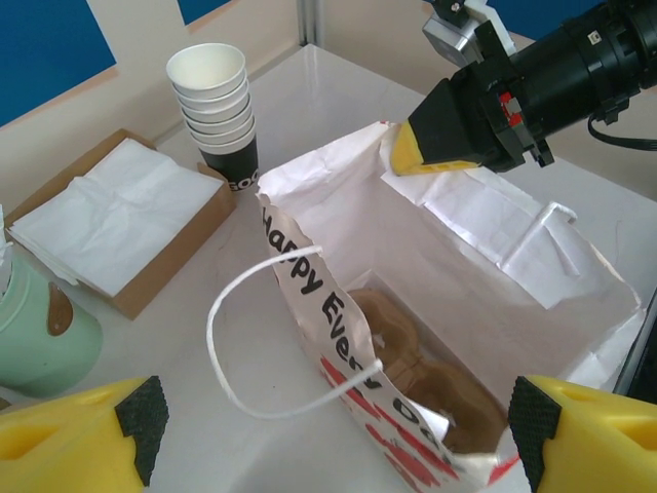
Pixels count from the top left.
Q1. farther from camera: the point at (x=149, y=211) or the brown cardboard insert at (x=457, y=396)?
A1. point at (x=149, y=211)

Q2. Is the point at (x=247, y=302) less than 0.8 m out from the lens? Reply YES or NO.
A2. YES

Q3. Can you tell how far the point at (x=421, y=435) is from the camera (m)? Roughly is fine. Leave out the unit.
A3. 0.21

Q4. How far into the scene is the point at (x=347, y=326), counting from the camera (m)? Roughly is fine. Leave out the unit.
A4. 0.22

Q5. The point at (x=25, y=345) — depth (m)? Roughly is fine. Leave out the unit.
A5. 0.37

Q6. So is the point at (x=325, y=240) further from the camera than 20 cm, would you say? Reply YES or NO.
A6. YES

